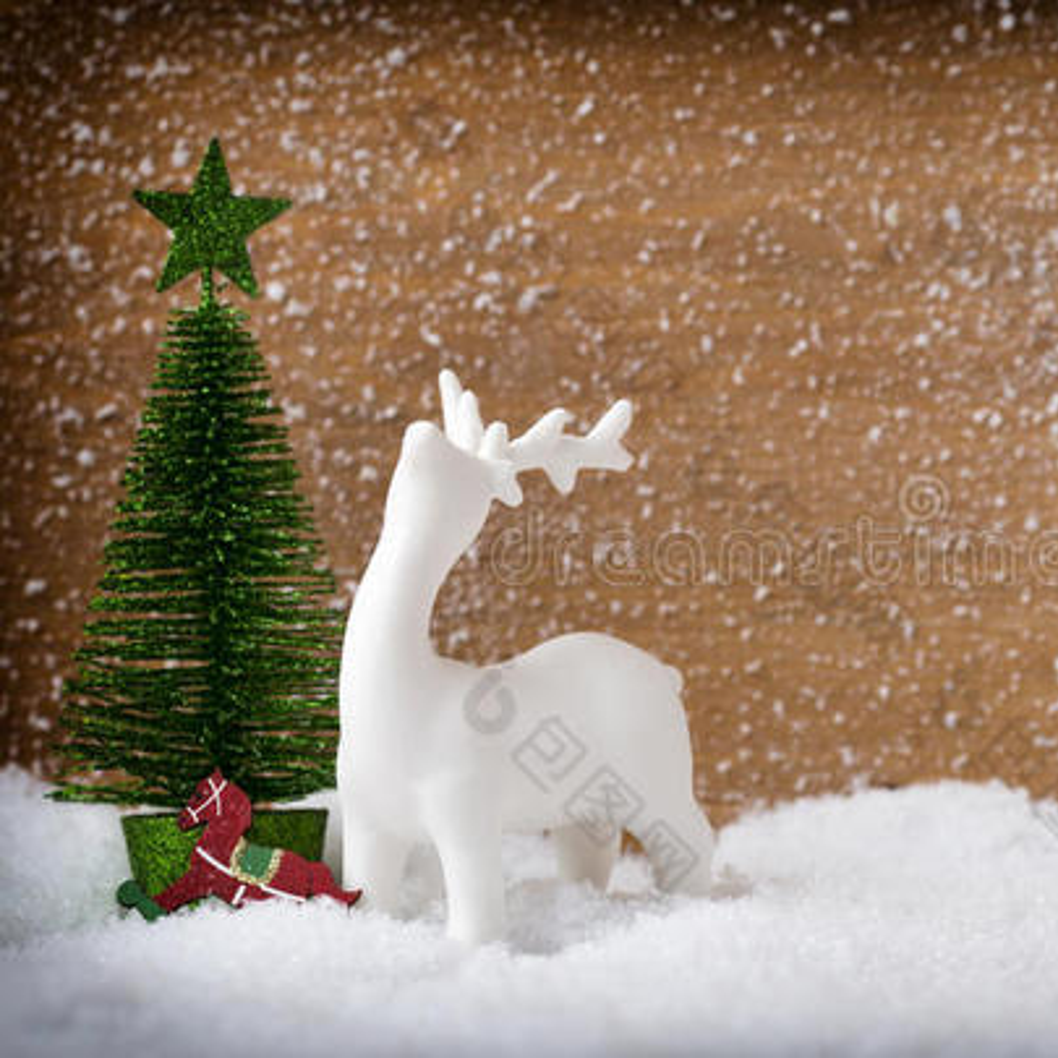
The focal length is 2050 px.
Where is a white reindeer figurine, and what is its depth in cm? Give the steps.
Pixel: (500, 717)
Endpoints: (442, 377), (500, 931)
Span in the image = sqrt((500 - 442)^2 + (931 - 377)^2) = 557 px
Physical span: about 12.0 cm
Distance from the camera = focal length * physical span / span in the image = 2050 * 12.0 / 557 = 44.2 cm
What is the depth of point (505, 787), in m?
0.44
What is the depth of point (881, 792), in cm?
56.6
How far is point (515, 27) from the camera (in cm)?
56.8
